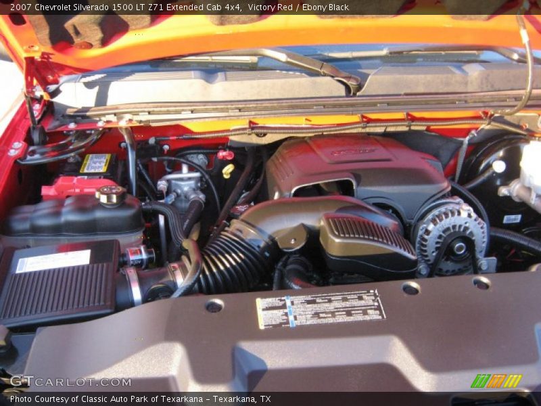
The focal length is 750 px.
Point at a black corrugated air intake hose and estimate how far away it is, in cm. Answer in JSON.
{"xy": [249, 247], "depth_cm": 159.9}
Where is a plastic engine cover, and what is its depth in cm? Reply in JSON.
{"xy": [358, 168], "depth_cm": 177.2}
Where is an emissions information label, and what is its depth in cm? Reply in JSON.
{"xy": [319, 308], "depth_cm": 139.5}
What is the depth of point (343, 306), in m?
1.40
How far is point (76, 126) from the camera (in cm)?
186.9
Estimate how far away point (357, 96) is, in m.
1.88
